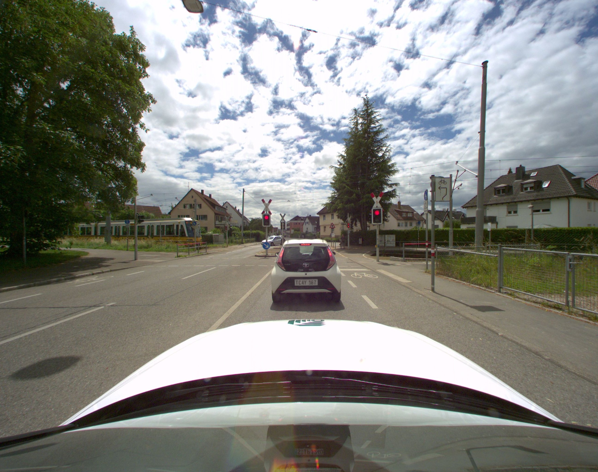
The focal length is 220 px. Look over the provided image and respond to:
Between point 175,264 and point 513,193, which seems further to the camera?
point 513,193

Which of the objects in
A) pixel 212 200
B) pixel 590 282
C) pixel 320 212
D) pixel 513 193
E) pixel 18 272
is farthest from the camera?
pixel 212 200

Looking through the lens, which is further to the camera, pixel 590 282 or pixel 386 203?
pixel 386 203

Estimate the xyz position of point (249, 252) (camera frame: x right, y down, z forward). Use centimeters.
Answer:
(-537, 173, 2215)

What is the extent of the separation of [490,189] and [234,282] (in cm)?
4302

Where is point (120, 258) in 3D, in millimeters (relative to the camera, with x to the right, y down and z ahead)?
(-12366, 1597, 15171)

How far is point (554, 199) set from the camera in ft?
89.7

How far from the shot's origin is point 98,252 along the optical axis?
19.3m

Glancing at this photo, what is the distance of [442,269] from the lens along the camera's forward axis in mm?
8002

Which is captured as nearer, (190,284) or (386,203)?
(190,284)

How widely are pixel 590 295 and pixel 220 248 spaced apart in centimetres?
2898

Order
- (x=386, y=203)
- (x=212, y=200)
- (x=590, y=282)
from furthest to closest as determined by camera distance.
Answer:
1. (x=212, y=200)
2. (x=386, y=203)
3. (x=590, y=282)

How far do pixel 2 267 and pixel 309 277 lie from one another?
46.1ft

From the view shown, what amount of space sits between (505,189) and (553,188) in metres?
5.13

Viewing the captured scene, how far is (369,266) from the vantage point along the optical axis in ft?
37.3

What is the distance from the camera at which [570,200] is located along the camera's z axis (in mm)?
26109

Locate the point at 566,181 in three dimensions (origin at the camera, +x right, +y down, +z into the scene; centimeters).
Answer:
(3241, -643, 2753)

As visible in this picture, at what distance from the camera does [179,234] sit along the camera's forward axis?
25.5 metres

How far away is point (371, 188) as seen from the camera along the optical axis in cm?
2550

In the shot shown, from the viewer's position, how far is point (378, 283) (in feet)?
23.4

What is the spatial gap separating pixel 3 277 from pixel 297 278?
11.7 m

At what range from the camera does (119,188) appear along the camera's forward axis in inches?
617

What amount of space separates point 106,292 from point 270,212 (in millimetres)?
11975
